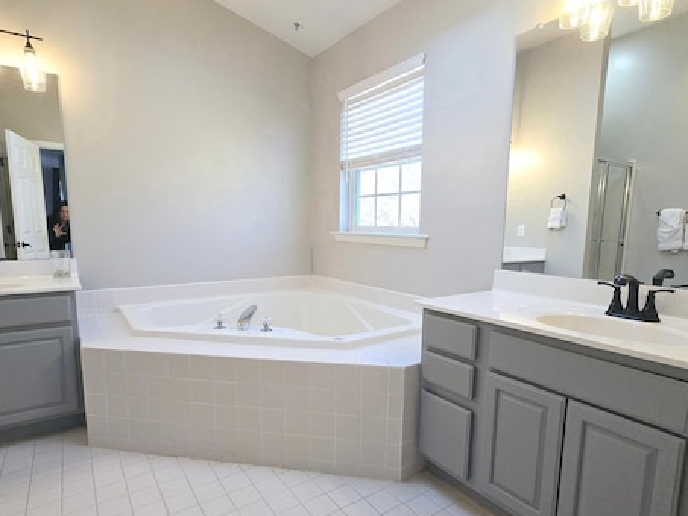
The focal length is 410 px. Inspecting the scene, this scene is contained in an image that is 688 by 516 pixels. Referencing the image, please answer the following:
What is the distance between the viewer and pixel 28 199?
7.87 ft

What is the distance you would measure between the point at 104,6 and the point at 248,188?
137 centimetres

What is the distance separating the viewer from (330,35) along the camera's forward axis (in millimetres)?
3046

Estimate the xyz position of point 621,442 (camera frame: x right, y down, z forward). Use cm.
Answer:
(77, 51, 111)

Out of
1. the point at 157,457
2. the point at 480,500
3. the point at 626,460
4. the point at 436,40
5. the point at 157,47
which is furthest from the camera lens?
the point at 157,47

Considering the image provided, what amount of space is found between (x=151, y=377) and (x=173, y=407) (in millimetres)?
181

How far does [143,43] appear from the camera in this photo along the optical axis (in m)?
2.72

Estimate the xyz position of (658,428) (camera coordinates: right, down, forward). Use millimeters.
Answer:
(816, 447, 1049)

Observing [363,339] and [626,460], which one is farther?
[363,339]

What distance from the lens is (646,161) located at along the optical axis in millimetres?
1546

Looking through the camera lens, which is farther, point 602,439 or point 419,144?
point 419,144

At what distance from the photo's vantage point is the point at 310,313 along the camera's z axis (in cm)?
321

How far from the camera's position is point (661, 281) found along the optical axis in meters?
1.48

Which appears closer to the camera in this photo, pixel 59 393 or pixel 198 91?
pixel 59 393

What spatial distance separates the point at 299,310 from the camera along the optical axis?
3.22 meters

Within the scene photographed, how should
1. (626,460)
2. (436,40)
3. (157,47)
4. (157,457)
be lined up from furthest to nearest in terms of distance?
(157,47) → (436,40) → (157,457) → (626,460)

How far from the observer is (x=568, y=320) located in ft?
5.10

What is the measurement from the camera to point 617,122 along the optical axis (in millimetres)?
1633

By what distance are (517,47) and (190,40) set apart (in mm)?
2119

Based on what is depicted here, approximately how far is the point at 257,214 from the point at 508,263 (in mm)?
1948

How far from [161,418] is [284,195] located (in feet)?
6.39

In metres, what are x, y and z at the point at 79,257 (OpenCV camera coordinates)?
(-1.67, 0.00, 2.58)

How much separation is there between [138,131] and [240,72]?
87 cm
